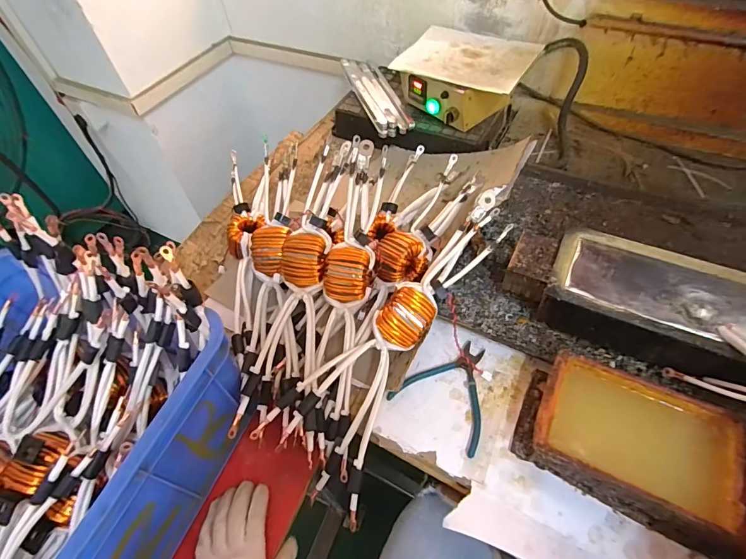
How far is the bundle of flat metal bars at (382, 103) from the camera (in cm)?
91.8
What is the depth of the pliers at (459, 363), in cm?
54.3
